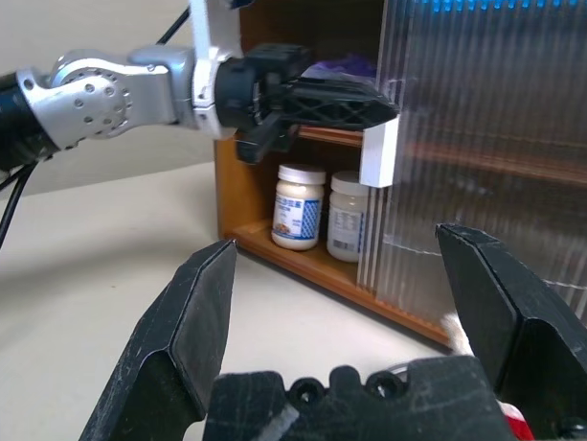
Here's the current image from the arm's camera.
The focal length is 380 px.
[request] Okay, pixel column 502, row 139 versus pixel column 354, row 319: which one's closer to the camera?
[reply] The closer one is pixel column 502, row 139.
[request] Measure the straight-line distance from pixel column 354, row 319 to pixel column 314, row 386.
[reply] I get 31.5 cm.
[request] Which is the far one, pixel column 314, row 386 or pixel column 34, row 163?
[reply] It would be pixel column 34, row 163.
[request] How much distance separates the camera from pixel column 471, row 203?
[reply] Somewhere near 28.0 cm.
[request] In this picture, how far from the camera is pixel column 60, row 145?
[reply] Depth: 25.6 cm.
